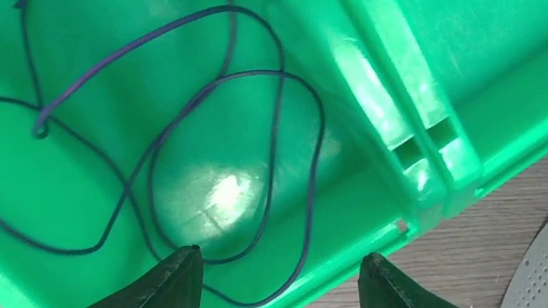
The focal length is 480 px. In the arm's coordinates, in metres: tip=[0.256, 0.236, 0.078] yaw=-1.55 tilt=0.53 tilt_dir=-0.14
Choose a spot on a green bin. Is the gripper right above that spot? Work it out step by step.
Green bin: at (380, 78)
Going straight down, the gripper lands at: (267, 196)
Error right in the picture ≈ 0.024 m
Error up in the picture ≈ 0.057 m
Picture right, in the arm's axes = (cos(yaw), sin(yaw)) = (cos(-1.55), sin(-1.55)) = (0.021, -1.000)
Picture up, in the arm's axes = (-sin(yaw), cos(yaw)) = (1.000, 0.021)
Move = error right × picture right + error up × picture up = 0.024 × (0.021, -1.000) + 0.057 × (1.000, 0.021) = (0.058, -0.023) m
Target = tip + move = (0.256, 0.236) + (0.058, -0.023) = (0.314, 0.213) m
Length of the move = √(0.058² + (-0.023)²) = 0.062 m
Lined up (within 0.02 m)? 0.062 ≥ 0.02, so no
